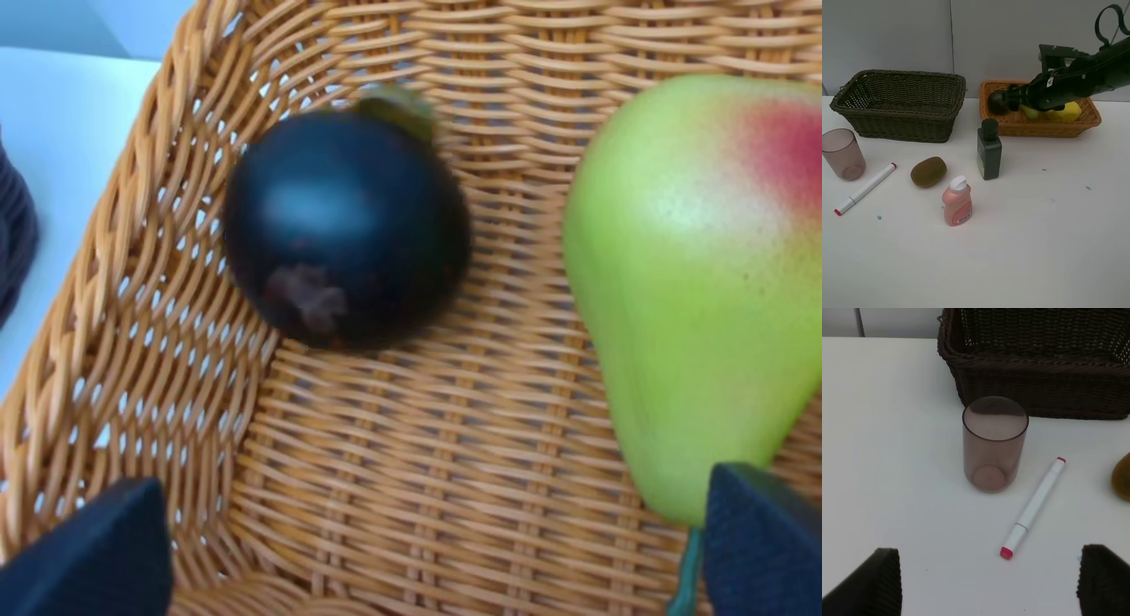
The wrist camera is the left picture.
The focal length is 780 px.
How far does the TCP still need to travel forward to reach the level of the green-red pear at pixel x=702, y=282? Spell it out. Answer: Forty-nine millimetres
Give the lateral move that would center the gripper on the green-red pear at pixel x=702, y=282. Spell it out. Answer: Right fifty-seven millimetres
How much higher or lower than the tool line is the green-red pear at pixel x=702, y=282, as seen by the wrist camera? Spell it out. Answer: Up seventeen millimetres
